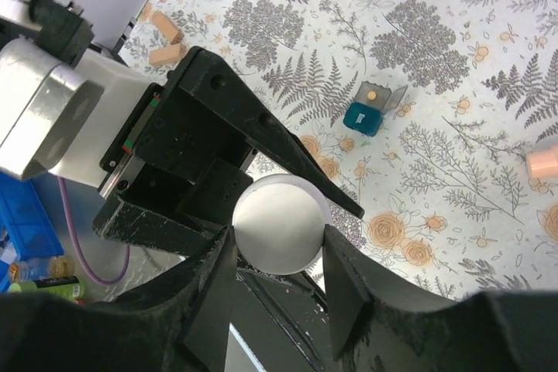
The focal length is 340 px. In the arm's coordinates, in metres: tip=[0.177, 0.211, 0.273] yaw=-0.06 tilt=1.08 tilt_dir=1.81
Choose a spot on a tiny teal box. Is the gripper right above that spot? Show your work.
Tiny teal box: pixel (363, 118)
Spot straight below the gripper: (279, 230)
Gap right in the picture ≈ -0.025 m, after correcting for the viewing angle (in raw pixels, the point is right of the landing spot)
Gap up in the picture ≈ 0.132 m
Picture right, in the arm's axes = (cos(yaw), sin(yaw)) = (cos(-0.06), sin(-0.06)) = (0.998, -0.060)
Picture up, in the arm's axes = (-sin(yaw), cos(yaw)) = (0.060, 0.998)
Move = gap right * picture right + gap up * picture up = -0.025 * (0.998, -0.060) + 0.132 * (0.060, 0.998) = (-0.017, 0.133) m
Target = tip + move = (0.177, 0.211) + (-0.017, 0.133) = (0.160, 0.344) m
Distance to move = sqrt((-0.017)^2 + 0.133^2) = 0.134 m
Lined up (within 0.02 m)? 0.134 >= 0.02, so no
